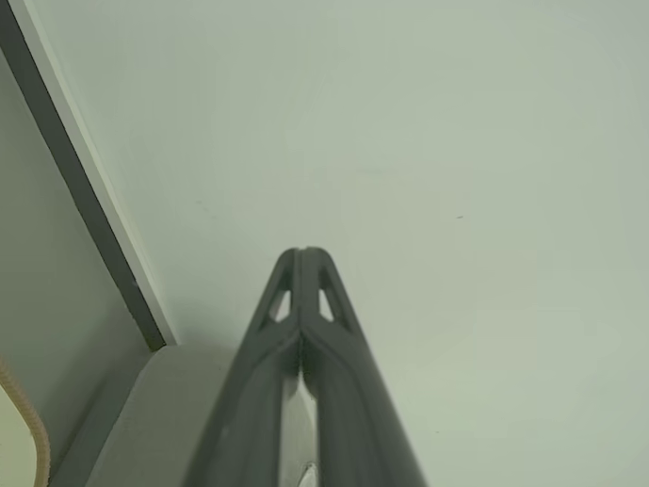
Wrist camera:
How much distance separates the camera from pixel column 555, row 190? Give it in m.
about 0.616m
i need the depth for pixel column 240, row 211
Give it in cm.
about 68.3cm
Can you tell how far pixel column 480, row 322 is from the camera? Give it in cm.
about 74.0cm
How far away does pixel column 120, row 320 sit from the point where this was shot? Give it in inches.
about 31.0in
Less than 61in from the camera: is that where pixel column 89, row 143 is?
yes
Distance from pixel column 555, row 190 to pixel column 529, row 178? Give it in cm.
about 3.8cm
